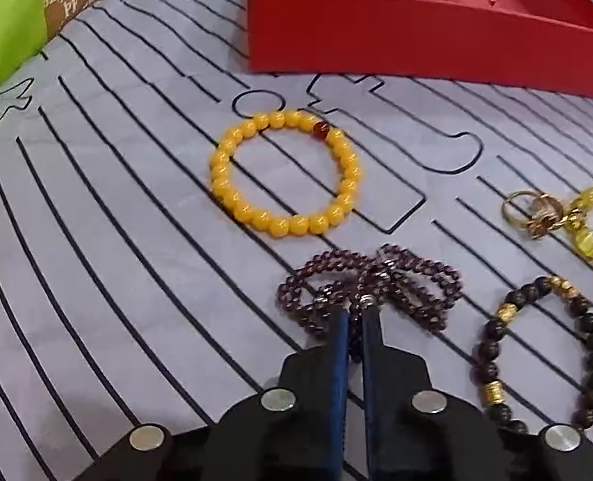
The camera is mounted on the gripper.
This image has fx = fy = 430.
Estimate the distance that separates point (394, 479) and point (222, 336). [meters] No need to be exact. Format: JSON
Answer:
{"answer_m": 0.08}
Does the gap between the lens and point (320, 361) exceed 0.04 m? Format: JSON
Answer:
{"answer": true}
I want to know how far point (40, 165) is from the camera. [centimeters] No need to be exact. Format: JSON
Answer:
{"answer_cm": 17}
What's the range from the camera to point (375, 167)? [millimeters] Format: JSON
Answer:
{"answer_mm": 180}
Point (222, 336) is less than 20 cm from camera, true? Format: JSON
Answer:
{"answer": true}
